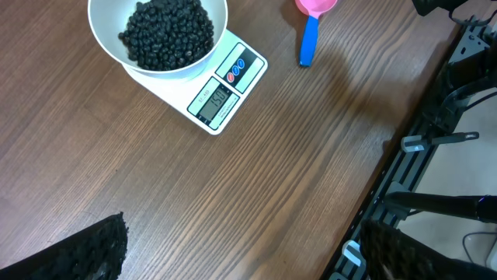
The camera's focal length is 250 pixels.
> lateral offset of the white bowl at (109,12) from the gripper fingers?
Just about 18.3 centimeters left.
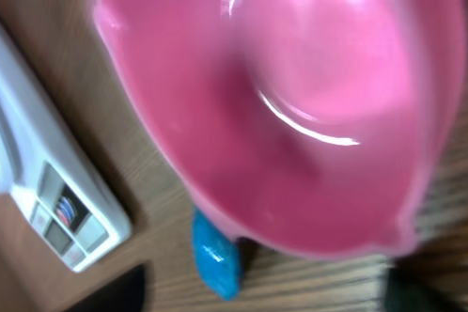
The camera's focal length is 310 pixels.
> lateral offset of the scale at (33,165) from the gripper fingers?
Just about 15.3 centimeters left.
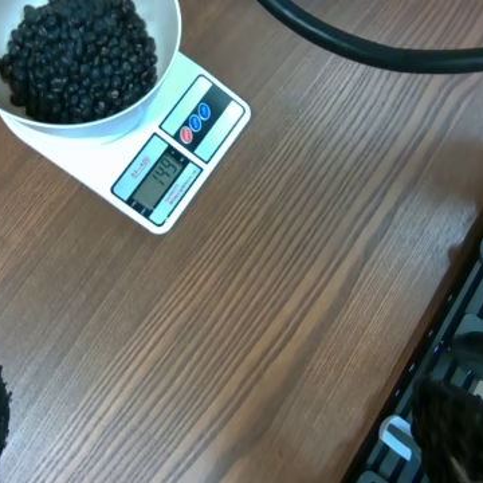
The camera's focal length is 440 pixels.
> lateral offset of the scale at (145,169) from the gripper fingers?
Just about 6.6 centimeters left.
